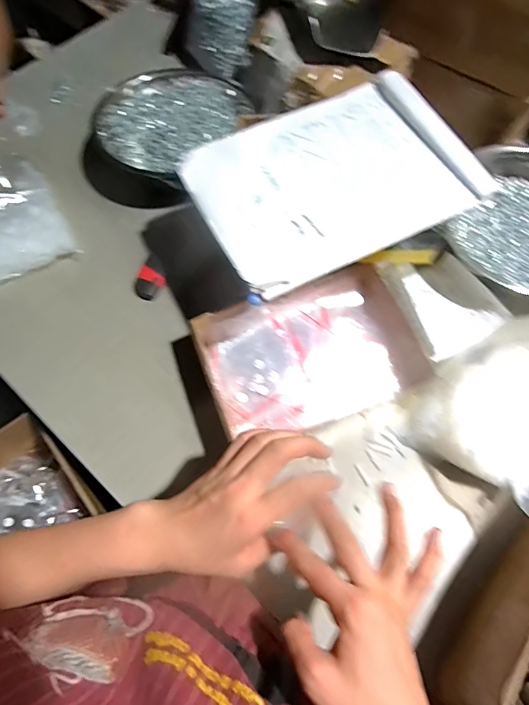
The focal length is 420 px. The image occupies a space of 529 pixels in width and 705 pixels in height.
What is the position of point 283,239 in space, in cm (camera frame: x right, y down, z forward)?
(2.1, -12.1, 44.8)

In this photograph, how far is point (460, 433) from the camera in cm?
47.8

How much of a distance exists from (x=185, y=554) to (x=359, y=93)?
1.810 ft

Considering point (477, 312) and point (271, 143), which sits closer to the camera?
point (271, 143)

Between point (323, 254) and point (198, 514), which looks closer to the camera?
point (198, 514)

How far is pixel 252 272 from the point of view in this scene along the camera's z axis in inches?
16.97

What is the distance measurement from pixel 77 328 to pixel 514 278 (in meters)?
0.63

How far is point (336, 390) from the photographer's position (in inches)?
20.81

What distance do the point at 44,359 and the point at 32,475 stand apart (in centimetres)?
20.2

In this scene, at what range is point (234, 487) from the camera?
1.115ft

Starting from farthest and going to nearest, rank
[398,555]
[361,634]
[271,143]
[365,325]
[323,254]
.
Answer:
[365,325] → [271,143] → [323,254] → [398,555] → [361,634]

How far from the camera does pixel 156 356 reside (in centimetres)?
57.6

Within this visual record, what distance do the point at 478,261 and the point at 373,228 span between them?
0.24 m

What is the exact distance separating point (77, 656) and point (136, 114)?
0.72 metres

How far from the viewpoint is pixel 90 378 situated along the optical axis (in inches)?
22.94

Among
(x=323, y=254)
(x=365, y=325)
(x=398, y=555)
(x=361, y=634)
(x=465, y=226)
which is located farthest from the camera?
(x=465, y=226)

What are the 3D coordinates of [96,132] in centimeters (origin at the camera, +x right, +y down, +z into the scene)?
(-26.9, -35.2, 67.4)

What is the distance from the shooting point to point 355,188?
0.48 meters

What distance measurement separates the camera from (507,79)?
57.1cm

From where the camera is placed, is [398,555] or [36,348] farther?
[36,348]

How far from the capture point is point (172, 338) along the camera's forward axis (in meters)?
0.58

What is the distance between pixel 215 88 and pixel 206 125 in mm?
72

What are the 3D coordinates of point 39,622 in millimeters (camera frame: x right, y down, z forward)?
(-151, 181, 282)
